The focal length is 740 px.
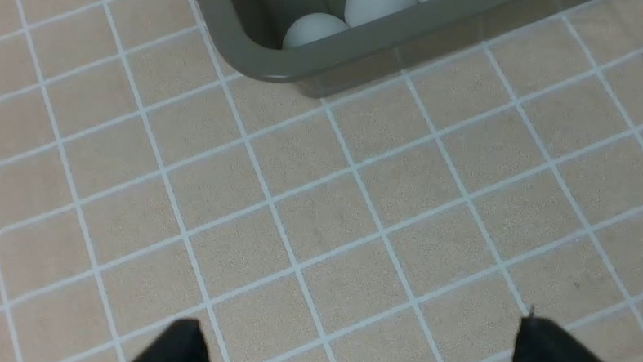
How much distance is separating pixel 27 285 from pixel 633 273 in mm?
302

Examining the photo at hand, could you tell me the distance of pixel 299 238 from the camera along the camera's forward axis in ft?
1.238

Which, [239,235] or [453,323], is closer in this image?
[453,323]

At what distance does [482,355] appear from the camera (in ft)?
1.141

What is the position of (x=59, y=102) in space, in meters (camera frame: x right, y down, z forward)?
(-0.147, -0.044, 0.419)

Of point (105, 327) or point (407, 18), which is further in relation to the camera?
point (105, 327)

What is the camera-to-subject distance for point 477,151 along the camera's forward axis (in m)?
0.387

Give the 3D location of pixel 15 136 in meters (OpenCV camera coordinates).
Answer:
(-0.168, -0.024, 0.413)

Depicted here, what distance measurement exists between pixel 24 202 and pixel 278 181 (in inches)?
5.34

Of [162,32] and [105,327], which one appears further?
[162,32]

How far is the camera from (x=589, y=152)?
381mm

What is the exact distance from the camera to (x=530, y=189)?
37.6 cm

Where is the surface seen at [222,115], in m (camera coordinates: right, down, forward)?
(-0.054, -0.036, 0.407)

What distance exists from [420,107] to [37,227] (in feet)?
0.697

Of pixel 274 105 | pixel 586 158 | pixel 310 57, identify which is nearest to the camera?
pixel 310 57

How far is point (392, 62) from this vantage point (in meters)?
0.384

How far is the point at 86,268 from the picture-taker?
0.381 m

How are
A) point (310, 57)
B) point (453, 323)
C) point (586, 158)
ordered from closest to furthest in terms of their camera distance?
point (310, 57) → point (453, 323) → point (586, 158)

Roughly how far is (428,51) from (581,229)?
12.0cm

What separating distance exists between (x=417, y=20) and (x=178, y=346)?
0.785 feet

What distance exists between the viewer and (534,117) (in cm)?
39.1

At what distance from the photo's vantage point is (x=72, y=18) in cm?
43.9

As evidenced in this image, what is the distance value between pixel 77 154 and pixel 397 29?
0.195m
